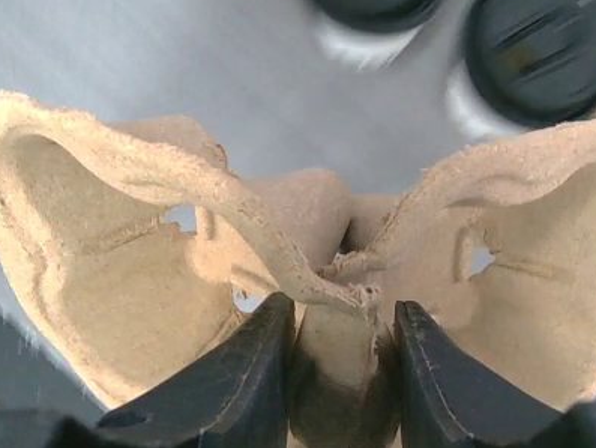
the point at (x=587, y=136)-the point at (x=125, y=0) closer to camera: the point at (x=587, y=136)
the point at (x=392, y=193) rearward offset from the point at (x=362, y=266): 28.6 centimetres
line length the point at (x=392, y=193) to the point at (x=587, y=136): 28.3 centimetres
